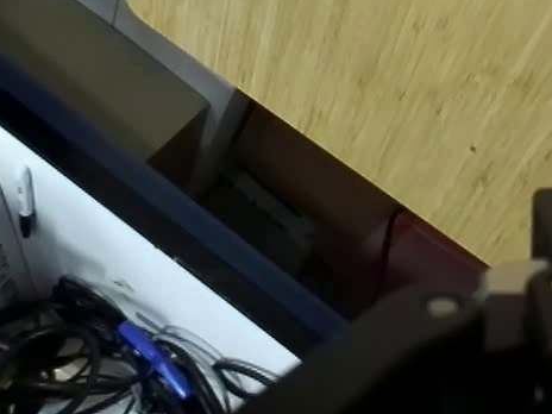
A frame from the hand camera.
Looking at pixel 192,246 and pixel 436,76, what sits nearer the lens is pixel 436,76.
The real-world distance between pixel 118,345 and pixel 125,46 is approximately 0.327 m.
The distance from the camera to pixel 118,345 is 1.007 m.
A string stretched from pixel 192,246 to pixel 257,201 would measure 0.404 m.
The estimated depth of pixel 382,165 from the camera is 0.765 m.
The distance between the camera and pixel 257,201 comes out to 1.253 m.
